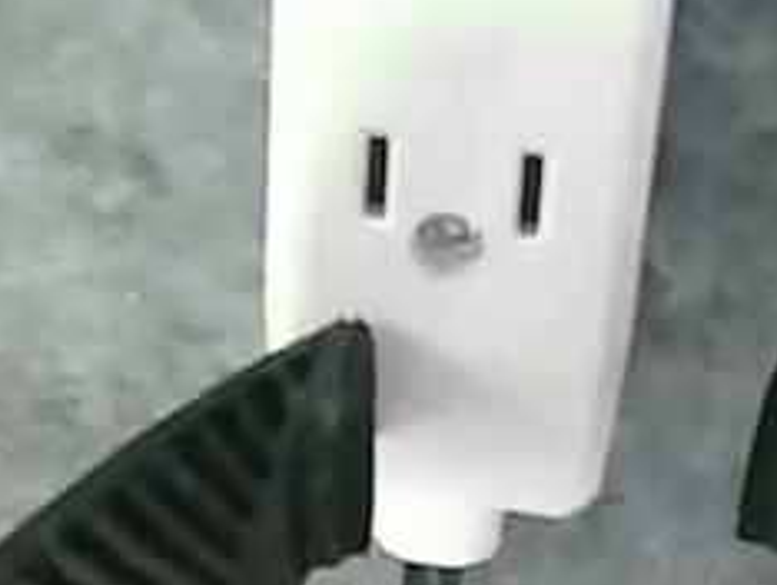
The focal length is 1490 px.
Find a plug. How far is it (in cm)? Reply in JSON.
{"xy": [469, 34], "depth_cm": 11.6}
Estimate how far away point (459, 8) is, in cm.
11.6
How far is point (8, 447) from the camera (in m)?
0.143
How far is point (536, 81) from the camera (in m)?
0.115
